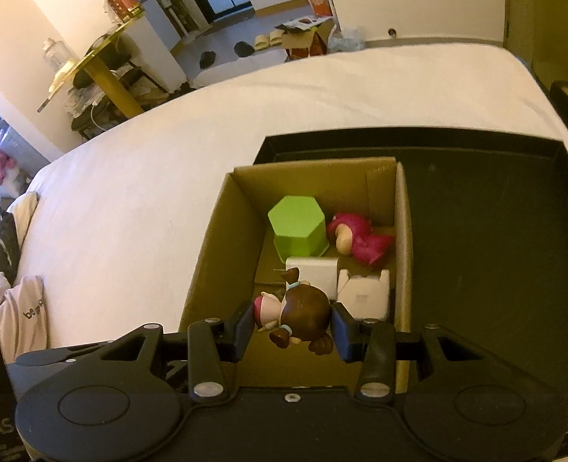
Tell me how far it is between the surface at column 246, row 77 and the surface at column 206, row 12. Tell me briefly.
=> It comes to 2.784 m.
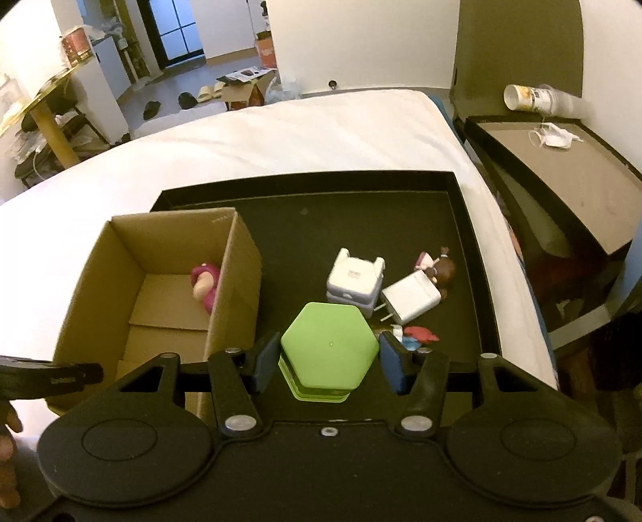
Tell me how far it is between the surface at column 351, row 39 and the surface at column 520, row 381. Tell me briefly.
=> It comes to 1.459 m.
